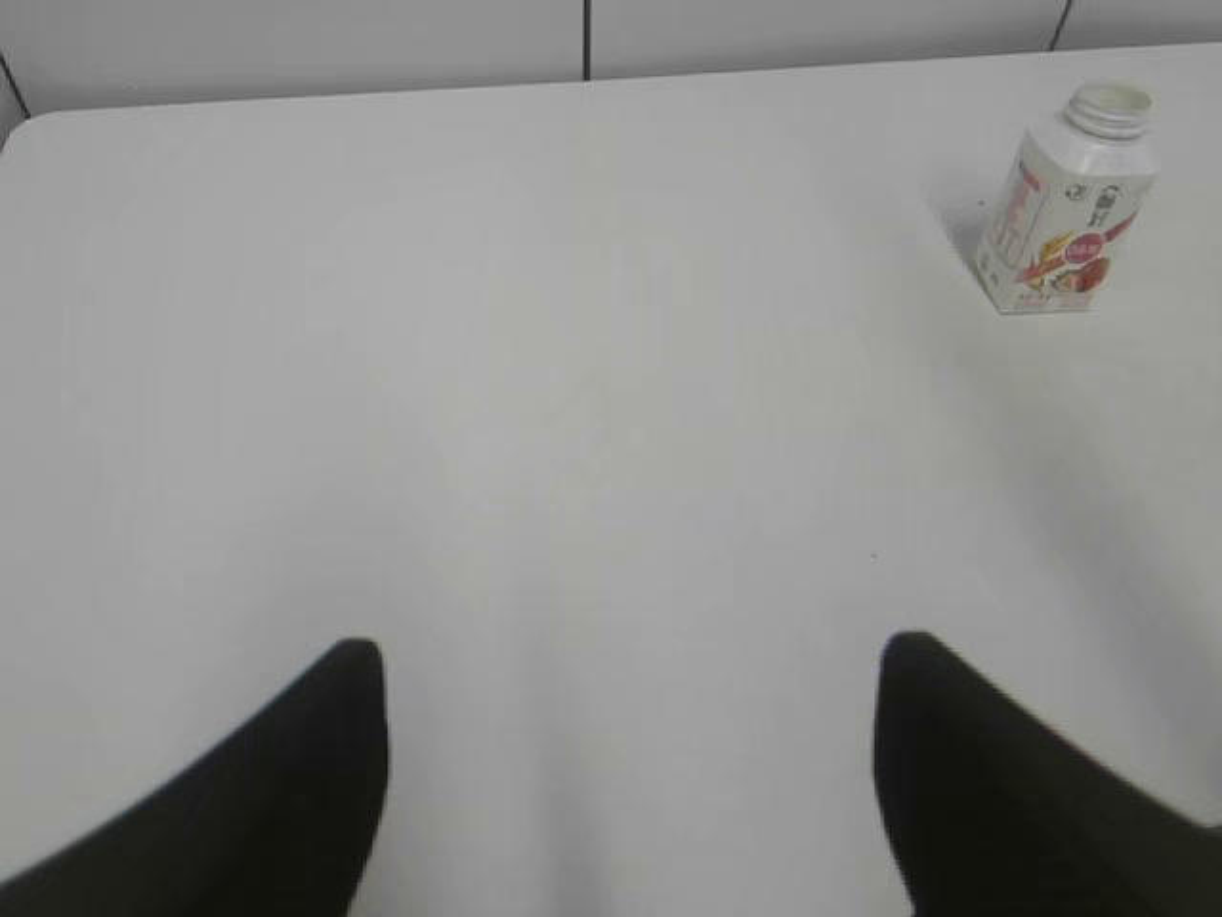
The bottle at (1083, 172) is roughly 2.1 in across.
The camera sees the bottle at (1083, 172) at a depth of 15.2 in.
